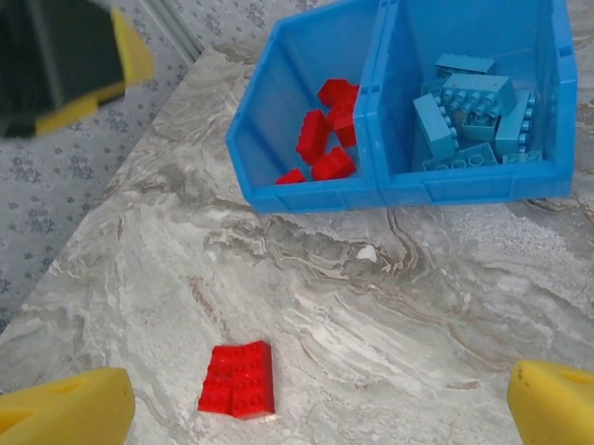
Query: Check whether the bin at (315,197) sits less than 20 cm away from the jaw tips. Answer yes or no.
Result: no
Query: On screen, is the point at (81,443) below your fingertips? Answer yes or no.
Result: yes
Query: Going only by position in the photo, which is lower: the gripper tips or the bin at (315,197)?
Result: the gripper tips
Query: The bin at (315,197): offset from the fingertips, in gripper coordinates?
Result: left 0.1 cm, down 5.9 cm, forward 30.2 cm
